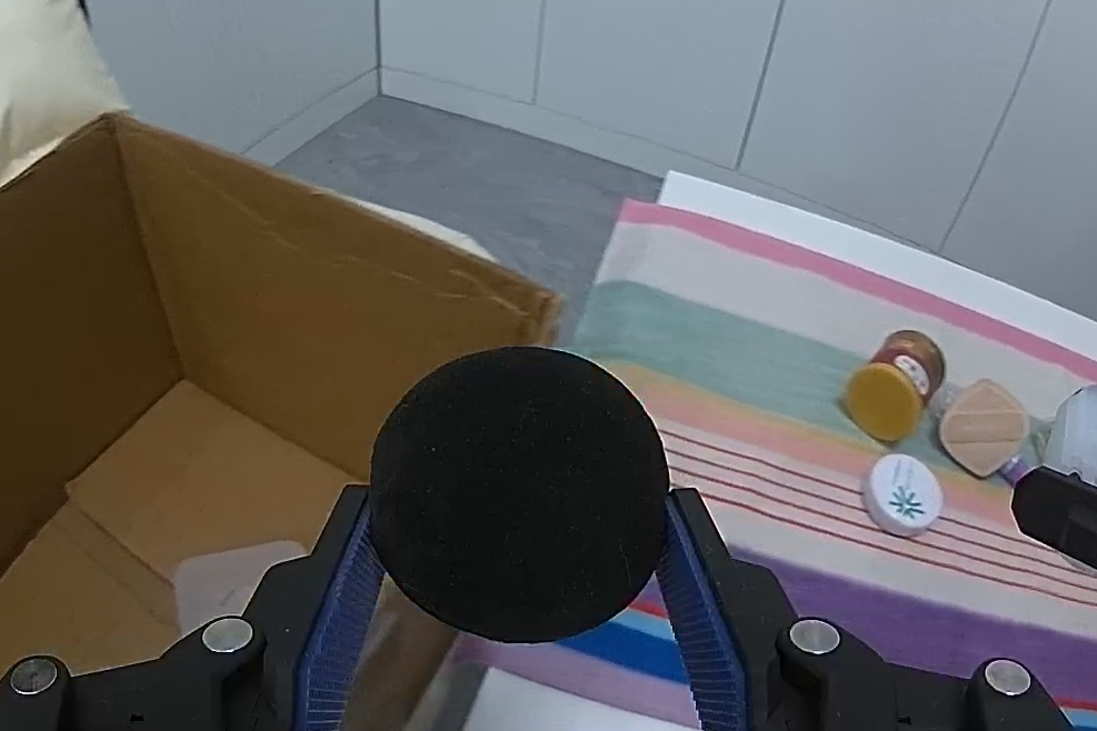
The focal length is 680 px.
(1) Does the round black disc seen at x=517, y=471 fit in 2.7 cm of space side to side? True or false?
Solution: false
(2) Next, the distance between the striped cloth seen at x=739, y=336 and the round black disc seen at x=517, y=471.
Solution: ~41.1 cm
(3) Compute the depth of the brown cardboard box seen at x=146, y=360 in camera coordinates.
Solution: ~41.7 cm
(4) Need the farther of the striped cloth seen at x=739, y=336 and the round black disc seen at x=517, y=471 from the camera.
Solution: the striped cloth
